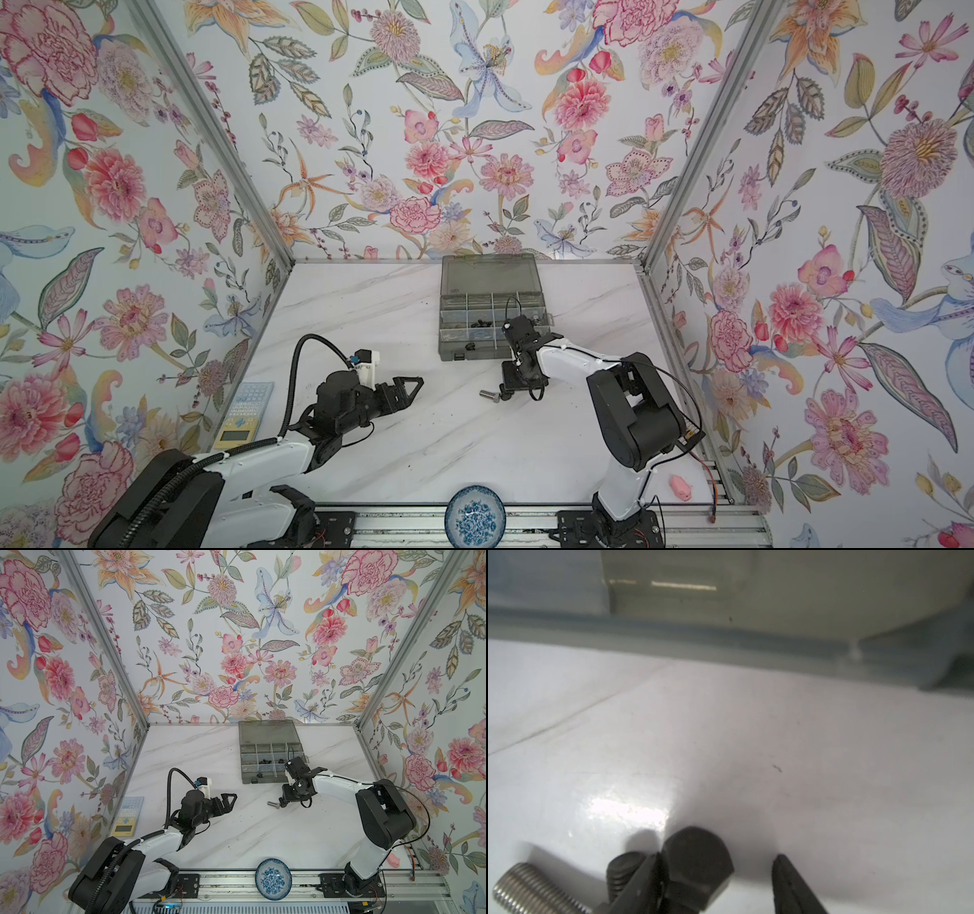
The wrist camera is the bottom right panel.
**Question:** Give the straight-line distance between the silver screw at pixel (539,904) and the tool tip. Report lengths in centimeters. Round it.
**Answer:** 7 centimeters

